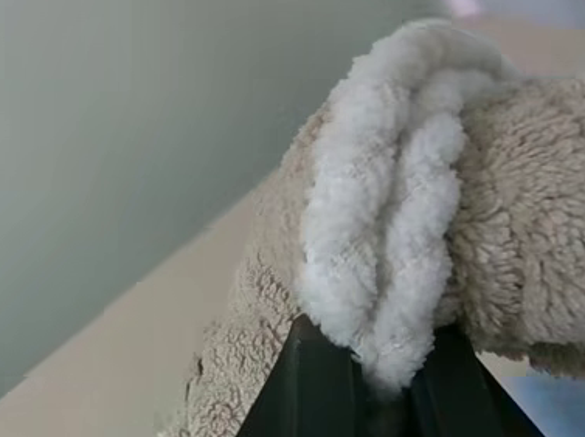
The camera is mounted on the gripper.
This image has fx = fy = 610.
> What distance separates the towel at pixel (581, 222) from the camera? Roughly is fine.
7 centimeters
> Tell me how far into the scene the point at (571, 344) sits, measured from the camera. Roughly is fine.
8 centimeters
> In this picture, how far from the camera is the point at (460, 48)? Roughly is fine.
9 centimeters
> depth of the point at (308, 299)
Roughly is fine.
7 centimeters
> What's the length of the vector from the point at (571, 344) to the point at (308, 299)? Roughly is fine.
4 centimeters
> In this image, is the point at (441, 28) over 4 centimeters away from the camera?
yes
